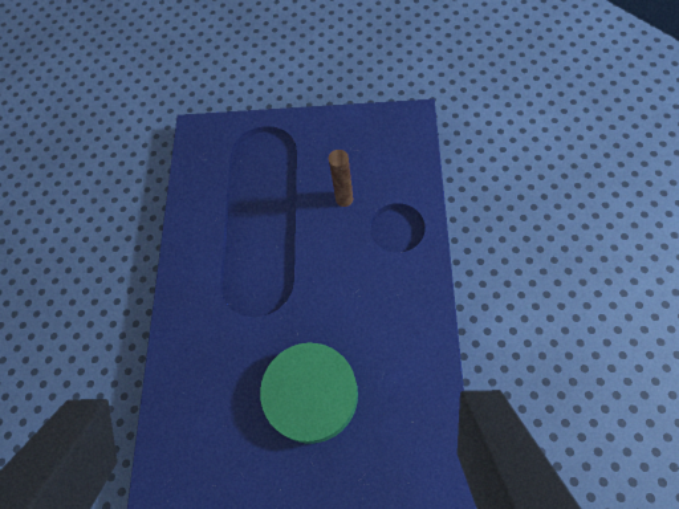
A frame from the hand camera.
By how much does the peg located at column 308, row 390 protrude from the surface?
~12 millimetres
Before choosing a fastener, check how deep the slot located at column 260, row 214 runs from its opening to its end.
~5 millimetres
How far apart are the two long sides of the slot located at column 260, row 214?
~36 millimetres
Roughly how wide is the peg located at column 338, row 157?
~9 millimetres
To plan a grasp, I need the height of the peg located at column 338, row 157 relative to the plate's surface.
~37 millimetres
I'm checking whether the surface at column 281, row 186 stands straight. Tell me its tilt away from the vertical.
~90°
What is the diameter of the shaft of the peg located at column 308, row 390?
~40 millimetres
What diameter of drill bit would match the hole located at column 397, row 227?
~27 millimetres
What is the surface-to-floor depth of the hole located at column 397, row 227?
~6 millimetres
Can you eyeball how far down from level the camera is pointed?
~66°
